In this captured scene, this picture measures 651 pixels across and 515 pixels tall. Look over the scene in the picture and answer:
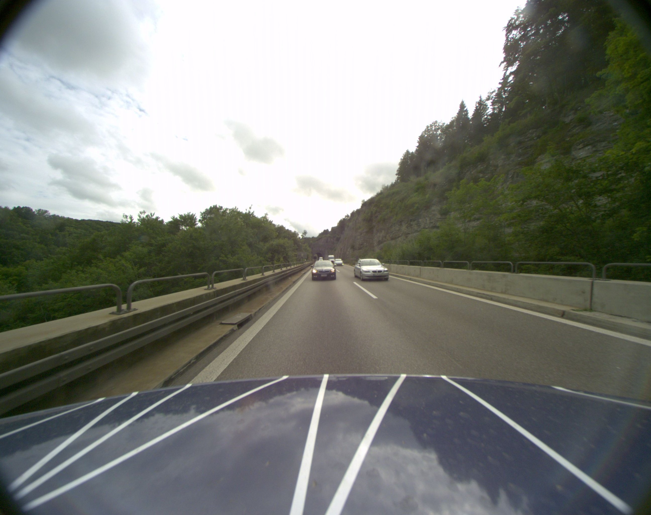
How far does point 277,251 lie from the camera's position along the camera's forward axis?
46011mm

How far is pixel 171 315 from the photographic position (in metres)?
3.85

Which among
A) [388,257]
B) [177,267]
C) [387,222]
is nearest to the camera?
[177,267]

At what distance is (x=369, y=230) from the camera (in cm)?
7722

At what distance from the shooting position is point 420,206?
54.5 m

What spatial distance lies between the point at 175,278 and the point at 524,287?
1294 inches

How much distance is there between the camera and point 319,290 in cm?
1206

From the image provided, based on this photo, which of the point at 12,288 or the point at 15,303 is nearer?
the point at 15,303

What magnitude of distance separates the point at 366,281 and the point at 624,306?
1187cm

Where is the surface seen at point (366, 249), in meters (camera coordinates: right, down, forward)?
(12.99, -3.47, 74.40)

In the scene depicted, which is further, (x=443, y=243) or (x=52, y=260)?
(x=52, y=260)

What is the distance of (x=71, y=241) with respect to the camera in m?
34.4

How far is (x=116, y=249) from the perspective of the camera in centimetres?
3375

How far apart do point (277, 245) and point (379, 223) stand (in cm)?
3629

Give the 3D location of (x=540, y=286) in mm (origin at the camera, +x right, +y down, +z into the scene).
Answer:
(6216, 750, 6644)

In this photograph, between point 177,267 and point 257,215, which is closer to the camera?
point 177,267

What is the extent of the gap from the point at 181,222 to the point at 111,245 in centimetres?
1072

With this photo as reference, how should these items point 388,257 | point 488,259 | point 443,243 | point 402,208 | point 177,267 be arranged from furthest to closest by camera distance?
point 402,208, point 388,257, point 177,267, point 443,243, point 488,259

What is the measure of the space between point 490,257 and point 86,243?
52.1m

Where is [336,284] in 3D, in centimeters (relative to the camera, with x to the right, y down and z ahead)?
(65, 152, 1463)

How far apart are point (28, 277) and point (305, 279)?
128 ft

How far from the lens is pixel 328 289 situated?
40.9 ft

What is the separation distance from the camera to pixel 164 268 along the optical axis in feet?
95.8
